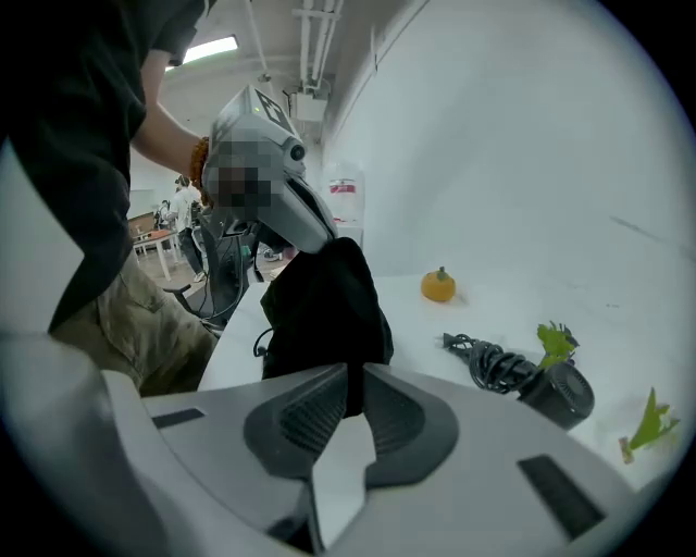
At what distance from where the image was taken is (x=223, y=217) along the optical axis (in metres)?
0.15

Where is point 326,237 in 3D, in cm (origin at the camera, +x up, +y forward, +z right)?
(3.5, 12.8, -2.0)

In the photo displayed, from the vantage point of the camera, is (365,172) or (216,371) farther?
(365,172)

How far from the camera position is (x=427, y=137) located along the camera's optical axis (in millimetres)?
481

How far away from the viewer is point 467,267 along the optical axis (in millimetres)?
419

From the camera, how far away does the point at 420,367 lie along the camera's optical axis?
0.787 ft

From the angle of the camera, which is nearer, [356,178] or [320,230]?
[320,230]

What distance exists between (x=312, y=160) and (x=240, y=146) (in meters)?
4.99

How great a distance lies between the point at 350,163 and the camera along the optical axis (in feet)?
3.69

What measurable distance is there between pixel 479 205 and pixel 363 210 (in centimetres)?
96.5

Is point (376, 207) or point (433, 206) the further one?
point (376, 207)

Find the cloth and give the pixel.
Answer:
(321, 309)

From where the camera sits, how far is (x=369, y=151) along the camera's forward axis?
1031mm

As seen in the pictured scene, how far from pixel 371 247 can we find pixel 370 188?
42.2 cm

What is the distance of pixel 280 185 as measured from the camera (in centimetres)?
11.4

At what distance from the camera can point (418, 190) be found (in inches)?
23.55

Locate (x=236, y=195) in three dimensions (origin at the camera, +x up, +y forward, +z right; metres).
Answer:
(0.067, 0.104, -0.090)

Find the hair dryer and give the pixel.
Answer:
(558, 391)

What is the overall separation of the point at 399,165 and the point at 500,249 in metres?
0.64
